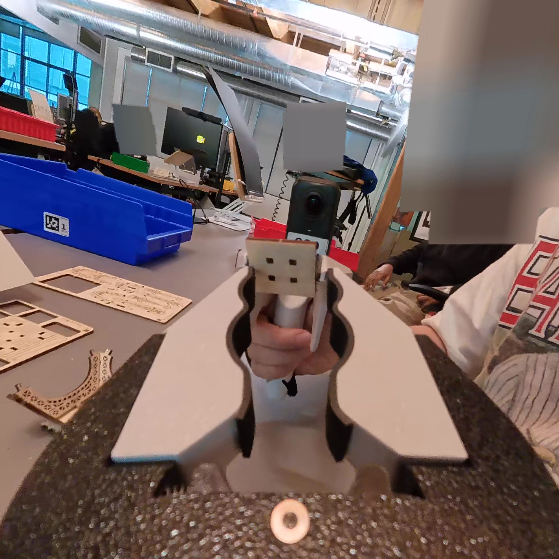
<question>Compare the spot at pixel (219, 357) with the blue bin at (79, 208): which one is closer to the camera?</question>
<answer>the spot at pixel (219, 357)</answer>
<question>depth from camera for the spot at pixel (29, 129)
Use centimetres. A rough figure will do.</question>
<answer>190 centimetres</answer>
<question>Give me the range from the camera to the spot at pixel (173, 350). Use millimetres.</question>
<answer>89 millimetres</answer>
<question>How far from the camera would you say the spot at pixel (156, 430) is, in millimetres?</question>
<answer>66 millimetres</answer>
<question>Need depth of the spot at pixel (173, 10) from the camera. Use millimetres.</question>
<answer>5072 millimetres</answer>
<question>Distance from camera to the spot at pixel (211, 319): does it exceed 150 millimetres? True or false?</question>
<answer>false</answer>
